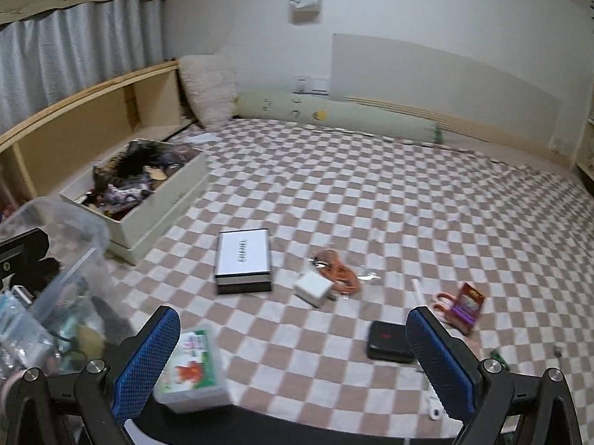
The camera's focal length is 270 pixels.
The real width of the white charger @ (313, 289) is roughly 5.4 centimetres.
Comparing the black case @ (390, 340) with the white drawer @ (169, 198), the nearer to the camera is the black case.
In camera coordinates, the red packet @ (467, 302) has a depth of 36.0 centimetres.
